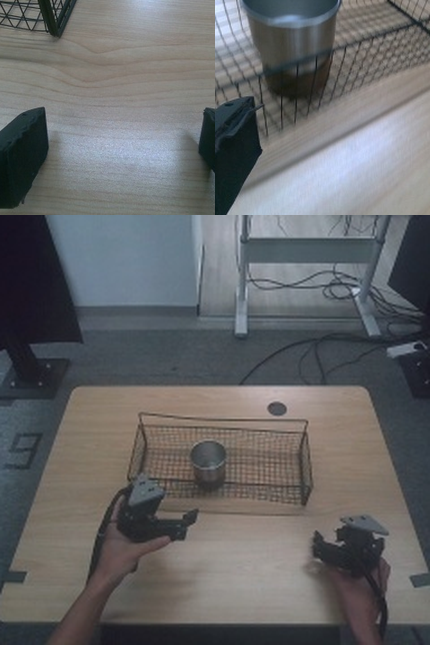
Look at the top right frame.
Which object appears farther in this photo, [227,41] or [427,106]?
[227,41]

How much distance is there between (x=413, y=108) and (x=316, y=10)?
137mm

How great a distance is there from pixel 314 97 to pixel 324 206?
10.7 centimetres

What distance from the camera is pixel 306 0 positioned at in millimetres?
229

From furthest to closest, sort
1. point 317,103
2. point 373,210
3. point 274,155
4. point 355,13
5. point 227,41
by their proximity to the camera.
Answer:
1. point 355,13
2. point 227,41
3. point 317,103
4. point 274,155
5. point 373,210

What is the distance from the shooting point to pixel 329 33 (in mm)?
192

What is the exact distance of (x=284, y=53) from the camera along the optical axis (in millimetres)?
189

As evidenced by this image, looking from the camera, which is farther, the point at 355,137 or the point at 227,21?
the point at 227,21

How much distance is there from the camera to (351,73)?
271 millimetres

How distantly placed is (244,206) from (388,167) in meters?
0.12

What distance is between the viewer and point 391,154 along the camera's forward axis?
0.21m

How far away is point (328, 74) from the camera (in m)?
0.24

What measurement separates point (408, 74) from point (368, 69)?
48 millimetres

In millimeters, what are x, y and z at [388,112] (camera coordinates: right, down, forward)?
(68, 5, 242)

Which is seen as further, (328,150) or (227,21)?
(227,21)

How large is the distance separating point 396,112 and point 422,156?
0.05 meters

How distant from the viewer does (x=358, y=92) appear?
25.5 cm

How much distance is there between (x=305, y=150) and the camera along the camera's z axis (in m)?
0.21

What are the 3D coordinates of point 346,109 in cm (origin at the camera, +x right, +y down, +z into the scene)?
(2.4, 0.2, 24.0)

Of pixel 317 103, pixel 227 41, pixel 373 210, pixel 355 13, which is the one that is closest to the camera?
pixel 373 210

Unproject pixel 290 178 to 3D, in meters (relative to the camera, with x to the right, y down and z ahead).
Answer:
(-0.025, 0.057, 0.194)

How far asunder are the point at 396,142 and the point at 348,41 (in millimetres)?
150

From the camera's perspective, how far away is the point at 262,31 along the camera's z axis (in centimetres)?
18.0
